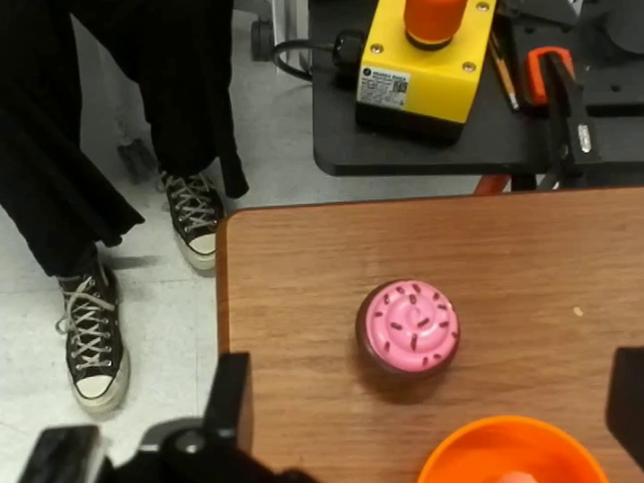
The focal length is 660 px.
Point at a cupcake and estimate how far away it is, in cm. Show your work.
Position in the image: (413, 329)
Opposite edges: (358, 326), (458, 326)
Span in pixels = 458 - 358 = 100 px
Actual span ≈ 4.7 cm
Depth = focal length * actual span / span in pixels = 660 * 4.7 / 100 = 31.0 cm
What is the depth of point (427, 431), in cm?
33.2
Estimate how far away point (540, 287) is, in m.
0.36
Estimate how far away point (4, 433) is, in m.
1.07
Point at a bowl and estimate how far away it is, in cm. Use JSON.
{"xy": [486, 451], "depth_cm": 32.4}
